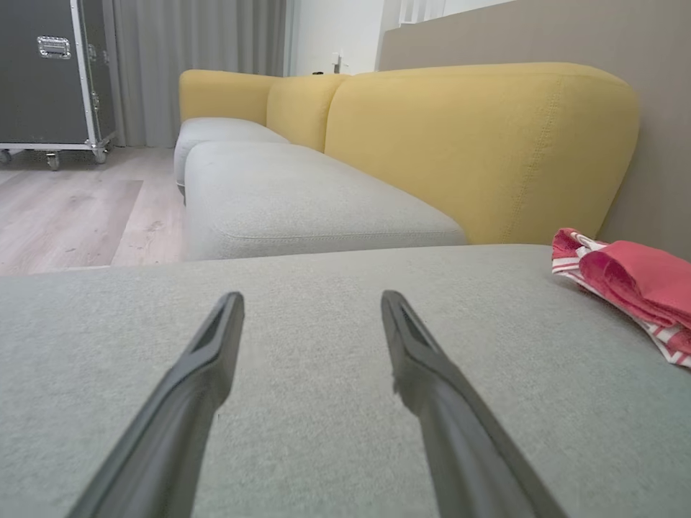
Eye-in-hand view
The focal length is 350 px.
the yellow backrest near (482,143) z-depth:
80 cm
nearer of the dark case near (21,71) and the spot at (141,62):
the dark case near (21,71)
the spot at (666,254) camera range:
41 cm
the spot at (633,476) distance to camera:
21 cm
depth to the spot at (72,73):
186 cm
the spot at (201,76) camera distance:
240 cm
